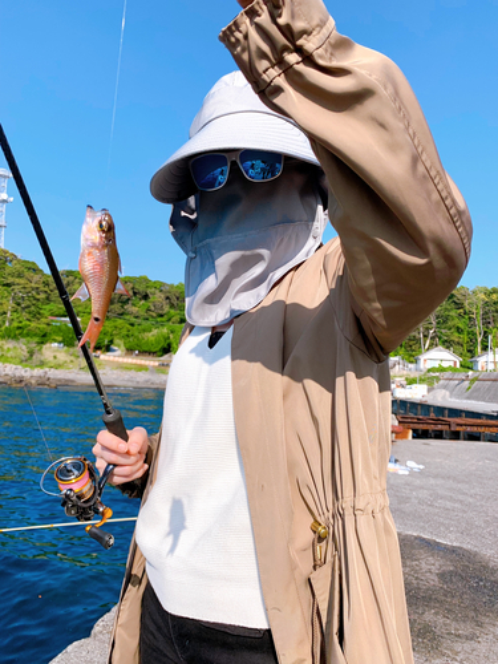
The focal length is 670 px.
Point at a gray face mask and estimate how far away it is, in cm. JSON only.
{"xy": [246, 239], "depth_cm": 94.6}
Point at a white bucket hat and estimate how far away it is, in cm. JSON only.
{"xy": [229, 133], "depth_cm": 93.3}
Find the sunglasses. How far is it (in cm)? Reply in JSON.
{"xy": [246, 161], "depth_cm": 95.2}
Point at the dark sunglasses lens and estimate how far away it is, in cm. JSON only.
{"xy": [260, 165], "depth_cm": 94.8}
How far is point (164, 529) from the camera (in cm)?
89.5
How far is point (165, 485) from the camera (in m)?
0.91
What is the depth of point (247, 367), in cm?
82.5
